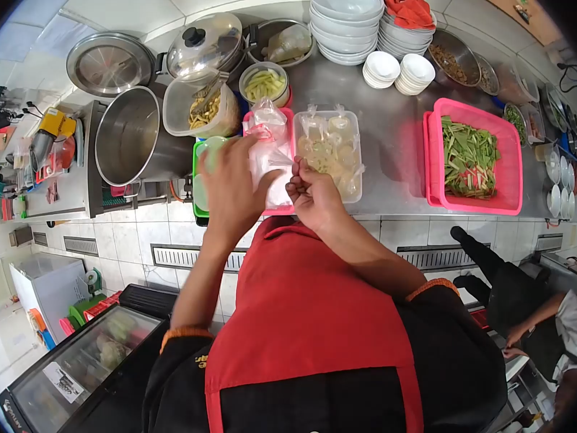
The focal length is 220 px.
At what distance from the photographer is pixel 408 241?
1.472m

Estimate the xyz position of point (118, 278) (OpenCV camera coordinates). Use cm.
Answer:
(-197.7, 70.6, 195.4)

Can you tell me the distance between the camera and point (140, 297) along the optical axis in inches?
63.94

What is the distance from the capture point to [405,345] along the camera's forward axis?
0.562 ft

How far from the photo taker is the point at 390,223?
1.469 meters

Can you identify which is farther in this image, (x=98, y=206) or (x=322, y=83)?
(x=98, y=206)

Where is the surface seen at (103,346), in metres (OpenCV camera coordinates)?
(-1.425, 0.998, 1.025)

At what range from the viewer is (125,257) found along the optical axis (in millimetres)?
1857

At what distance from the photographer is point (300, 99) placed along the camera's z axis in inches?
23.45

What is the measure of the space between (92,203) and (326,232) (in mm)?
1106

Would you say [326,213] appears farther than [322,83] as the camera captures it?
No

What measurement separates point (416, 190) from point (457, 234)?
1291 mm

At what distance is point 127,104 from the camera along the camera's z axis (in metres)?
0.732

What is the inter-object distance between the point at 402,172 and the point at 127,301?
2.233 m

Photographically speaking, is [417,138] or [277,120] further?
[417,138]

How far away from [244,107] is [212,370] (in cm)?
61.8

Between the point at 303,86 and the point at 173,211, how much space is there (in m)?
1.515

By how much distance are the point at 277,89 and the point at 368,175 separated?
34.5 cm

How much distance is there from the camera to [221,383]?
0.163 meters

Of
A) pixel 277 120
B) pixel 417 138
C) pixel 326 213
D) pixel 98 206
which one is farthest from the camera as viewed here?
pixel 98 206

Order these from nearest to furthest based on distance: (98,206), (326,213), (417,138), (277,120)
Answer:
(326,213)
(277,120)
(417,138)
(98,206)

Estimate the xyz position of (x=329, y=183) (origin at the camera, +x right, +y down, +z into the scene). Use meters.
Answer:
(0.062, -0.050, 0.332)

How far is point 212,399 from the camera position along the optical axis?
0.497 ft
